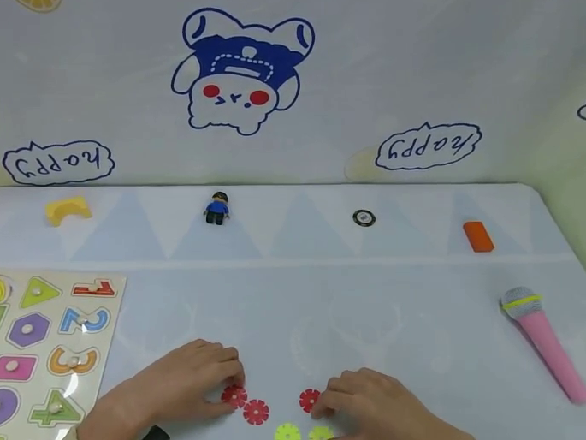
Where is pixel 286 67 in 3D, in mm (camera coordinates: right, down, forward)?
(-10, -240, 587)

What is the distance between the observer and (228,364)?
456mm

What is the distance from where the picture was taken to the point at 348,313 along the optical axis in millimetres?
591

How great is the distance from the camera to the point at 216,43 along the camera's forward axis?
21.33 inches

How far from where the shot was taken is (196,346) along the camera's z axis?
473 mm

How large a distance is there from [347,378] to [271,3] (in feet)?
1.709

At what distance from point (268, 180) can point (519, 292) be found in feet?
1.464

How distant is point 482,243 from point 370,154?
0.251m

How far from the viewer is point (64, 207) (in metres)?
0.615

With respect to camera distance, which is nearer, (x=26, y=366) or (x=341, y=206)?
(x=26, y=366)

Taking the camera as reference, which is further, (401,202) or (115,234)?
(401,202)

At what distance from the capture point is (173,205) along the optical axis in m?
0.680

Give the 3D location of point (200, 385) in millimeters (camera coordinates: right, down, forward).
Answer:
(-100, 198, 416)

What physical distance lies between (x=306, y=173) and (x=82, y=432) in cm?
54.5

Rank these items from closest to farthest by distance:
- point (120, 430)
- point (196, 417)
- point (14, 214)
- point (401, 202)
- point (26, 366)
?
point (120, 430) < point (196, 417) < point (26, 366) < point (14, 214) < point (401, 202)

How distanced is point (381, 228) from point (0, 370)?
1.973 feet

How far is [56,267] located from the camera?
57.8 cm

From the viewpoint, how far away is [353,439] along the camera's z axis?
442 millimetres

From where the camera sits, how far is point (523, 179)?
0.805 m

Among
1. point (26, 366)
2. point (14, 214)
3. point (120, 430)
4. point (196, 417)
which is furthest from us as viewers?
point (14, 214)

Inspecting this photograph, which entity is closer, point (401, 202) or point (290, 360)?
point (290, 360)

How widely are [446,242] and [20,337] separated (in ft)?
2.173

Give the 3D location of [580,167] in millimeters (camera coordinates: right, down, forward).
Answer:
(474, -95, 709)
